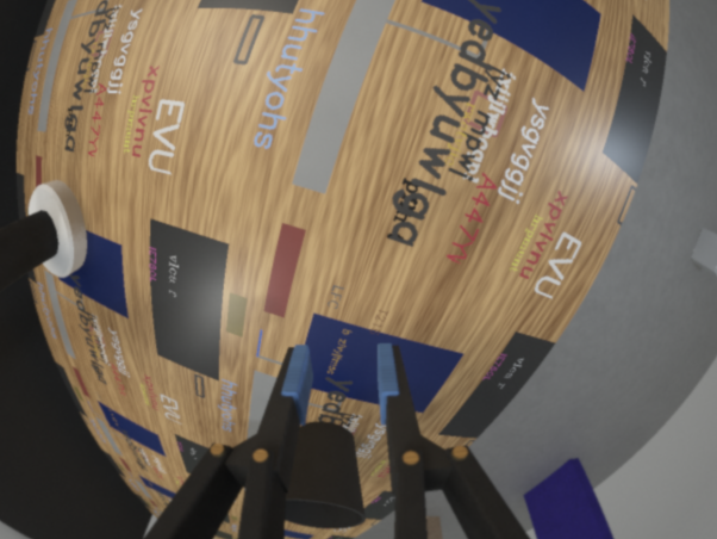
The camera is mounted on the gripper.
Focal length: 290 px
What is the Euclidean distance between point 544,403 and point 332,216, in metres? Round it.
Estimated: 1.99 m.

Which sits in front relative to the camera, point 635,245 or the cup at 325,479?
That would be the cup at 325,479.

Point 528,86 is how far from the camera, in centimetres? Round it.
That's 13 cm.

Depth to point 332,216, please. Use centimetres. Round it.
17 cm.

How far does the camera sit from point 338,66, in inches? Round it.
Its depth is about 5 in.

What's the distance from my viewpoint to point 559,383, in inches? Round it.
I'd estimate 55 in.

